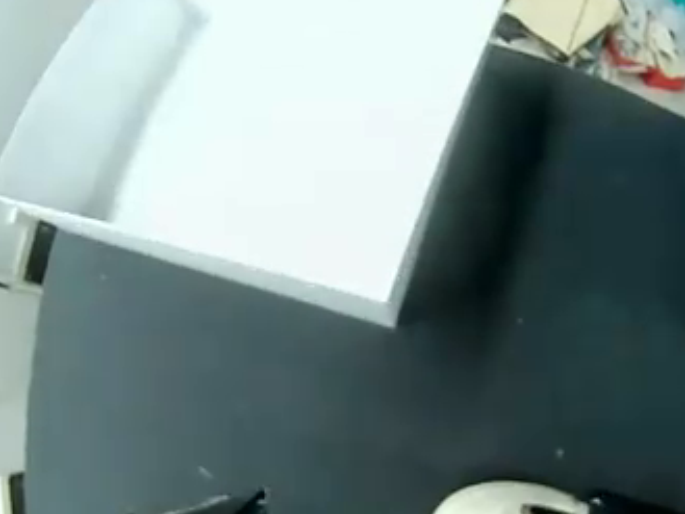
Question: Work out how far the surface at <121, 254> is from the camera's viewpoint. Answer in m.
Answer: 0.41

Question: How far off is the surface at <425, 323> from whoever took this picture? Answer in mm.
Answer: 358

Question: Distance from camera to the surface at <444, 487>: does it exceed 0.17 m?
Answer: Yes

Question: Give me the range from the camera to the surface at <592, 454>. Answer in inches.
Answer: 12

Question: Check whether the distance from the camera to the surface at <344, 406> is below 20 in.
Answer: Yes

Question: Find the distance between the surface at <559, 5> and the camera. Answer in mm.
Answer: 1011

